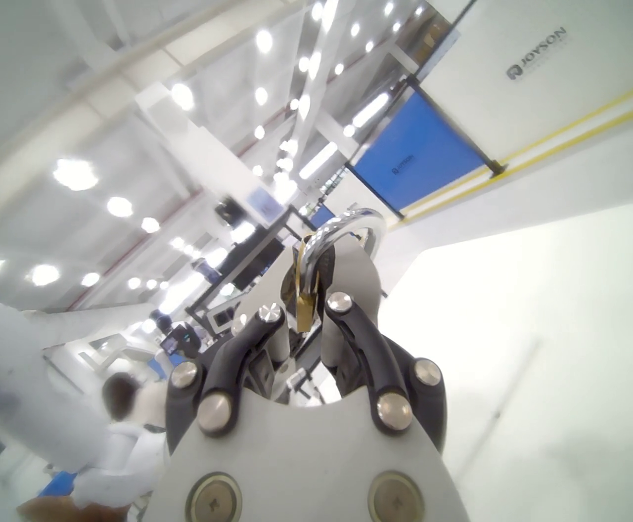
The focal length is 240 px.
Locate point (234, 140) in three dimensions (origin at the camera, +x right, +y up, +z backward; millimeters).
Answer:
(-1568, 2309, -4815)

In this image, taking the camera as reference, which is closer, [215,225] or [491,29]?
[491,29]

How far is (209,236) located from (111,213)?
237.3 cm

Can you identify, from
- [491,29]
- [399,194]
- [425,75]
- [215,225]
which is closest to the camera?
[491,29]

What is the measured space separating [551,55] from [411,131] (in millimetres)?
1243

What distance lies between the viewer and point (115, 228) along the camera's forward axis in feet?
13.814

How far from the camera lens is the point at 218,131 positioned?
4.318m

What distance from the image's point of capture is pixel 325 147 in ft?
20.586

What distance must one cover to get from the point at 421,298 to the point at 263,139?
580.2cm

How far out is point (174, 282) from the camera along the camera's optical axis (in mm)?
6052

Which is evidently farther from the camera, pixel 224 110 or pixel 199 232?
pixel 199 232

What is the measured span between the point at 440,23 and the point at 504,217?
17.517 ft

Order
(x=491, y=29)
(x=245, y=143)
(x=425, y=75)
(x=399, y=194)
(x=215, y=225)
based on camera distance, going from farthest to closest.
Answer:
(x=215, y=225) > (x=245, y=143) > (x=399, y=194) > (x=425, y=75) > (x=491, y=29)

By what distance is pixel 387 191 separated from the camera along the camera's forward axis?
3395mm

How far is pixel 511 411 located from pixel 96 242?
18.272 feet

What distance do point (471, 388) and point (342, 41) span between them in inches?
237.65

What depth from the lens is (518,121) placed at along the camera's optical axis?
1.735 m

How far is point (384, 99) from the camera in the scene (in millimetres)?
5918

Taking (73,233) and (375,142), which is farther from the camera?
(73,233)

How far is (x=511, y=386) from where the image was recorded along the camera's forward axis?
27.5 centimetres

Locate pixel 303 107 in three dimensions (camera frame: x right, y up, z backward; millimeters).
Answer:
(-153, 3207, -5143)

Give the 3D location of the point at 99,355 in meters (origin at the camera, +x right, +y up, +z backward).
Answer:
(-4.301, -2.075, -4.649)

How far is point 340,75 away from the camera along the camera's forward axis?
5.329 metres
